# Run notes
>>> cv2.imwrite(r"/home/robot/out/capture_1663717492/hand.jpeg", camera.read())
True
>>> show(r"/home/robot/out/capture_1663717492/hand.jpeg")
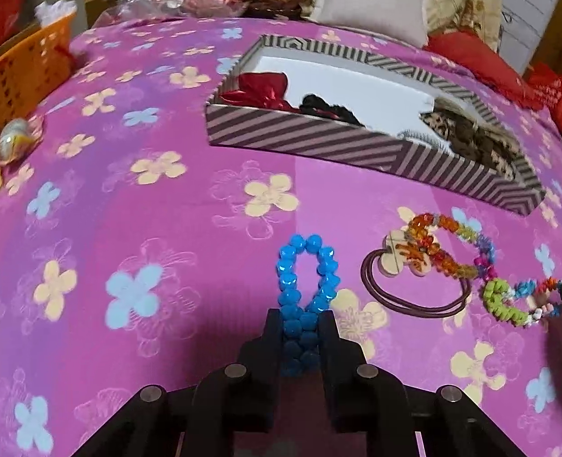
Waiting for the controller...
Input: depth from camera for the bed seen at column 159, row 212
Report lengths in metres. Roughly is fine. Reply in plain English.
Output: 0.17m, roughly.
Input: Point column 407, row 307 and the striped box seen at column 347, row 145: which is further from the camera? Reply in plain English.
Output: The striped box seen at column 347, row 145, by depth.
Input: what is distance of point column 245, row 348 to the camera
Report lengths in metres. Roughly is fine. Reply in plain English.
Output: Point column 245, row 348 sits about 0.09m away.
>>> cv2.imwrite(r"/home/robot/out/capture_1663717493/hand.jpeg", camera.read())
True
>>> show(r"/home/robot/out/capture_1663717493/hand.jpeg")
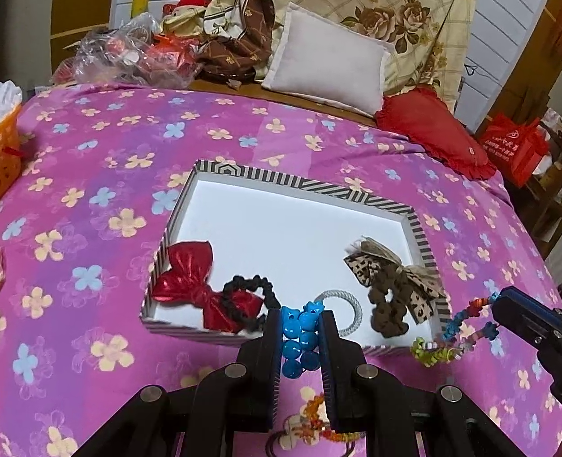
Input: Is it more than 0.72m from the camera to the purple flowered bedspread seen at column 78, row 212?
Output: No
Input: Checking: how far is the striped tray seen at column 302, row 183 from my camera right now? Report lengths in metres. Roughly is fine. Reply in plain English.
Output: 0.38m, roughly.
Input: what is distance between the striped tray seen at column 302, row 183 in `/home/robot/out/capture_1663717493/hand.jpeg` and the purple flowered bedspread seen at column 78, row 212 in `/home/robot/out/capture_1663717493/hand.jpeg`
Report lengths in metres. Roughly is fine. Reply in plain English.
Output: Around 0.31m, point to point.
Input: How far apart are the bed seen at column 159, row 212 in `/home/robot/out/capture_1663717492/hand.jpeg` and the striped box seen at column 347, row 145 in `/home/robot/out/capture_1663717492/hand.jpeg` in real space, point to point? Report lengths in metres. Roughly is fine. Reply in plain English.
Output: It's about 0.14m.
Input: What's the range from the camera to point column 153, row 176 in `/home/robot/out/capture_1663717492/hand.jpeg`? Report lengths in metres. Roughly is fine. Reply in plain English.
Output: Depth: 0.19m.
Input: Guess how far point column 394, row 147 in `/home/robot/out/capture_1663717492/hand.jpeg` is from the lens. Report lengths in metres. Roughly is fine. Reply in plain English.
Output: Looks like 0.19m.
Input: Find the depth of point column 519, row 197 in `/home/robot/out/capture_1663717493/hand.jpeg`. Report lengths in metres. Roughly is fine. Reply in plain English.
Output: Looks like 0.93m.
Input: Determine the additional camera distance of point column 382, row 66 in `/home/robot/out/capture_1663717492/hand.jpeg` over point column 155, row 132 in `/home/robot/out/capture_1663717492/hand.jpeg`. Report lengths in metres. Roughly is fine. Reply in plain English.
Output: Point column 382, row 66 in `/home/robot/out/capture_1663717492/hand.jpeg` is 0.11m farther back.
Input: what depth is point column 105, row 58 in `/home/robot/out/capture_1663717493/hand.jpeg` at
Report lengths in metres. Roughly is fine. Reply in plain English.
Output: Depth: 0.56m.
